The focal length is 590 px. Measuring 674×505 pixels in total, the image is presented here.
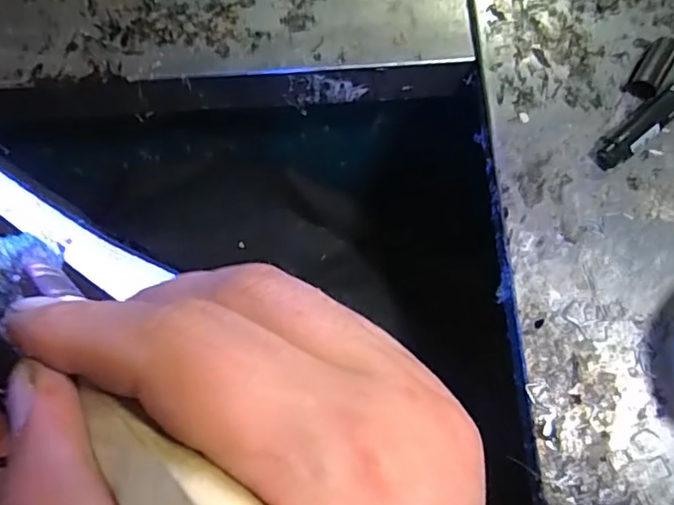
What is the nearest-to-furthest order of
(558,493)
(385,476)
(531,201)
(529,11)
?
1. (385,476)
2. (558,493)
3. (531,201)
4. (529,11)

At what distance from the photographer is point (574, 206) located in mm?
329

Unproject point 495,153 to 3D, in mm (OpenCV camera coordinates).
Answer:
(95, -59, 346)

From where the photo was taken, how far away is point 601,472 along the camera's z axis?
29.1cm

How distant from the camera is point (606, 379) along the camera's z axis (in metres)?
0.303

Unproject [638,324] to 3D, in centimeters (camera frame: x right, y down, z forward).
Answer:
(16.2, 3.9, 30.8)

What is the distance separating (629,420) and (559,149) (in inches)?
6.14

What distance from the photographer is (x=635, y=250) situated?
32.0cm

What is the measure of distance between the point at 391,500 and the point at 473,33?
0.343 meters

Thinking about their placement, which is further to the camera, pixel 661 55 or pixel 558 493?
pixel 661 55

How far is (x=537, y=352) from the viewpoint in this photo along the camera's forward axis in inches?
12.17

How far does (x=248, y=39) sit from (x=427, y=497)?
13.47 inches

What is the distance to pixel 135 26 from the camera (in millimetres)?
386

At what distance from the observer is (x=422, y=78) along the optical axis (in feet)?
1.248

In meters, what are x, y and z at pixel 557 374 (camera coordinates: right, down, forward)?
(0.117, 0.064, 0.305)

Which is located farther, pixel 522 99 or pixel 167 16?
pixel 167 16

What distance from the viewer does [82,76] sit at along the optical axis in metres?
0.380

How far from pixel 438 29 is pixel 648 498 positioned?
0.296 m

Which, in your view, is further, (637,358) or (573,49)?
(573,49)

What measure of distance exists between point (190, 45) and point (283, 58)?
62 mm

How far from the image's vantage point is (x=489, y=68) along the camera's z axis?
0.357m

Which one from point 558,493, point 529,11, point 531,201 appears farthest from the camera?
point 529,11

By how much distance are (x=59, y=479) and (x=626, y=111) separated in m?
0.346
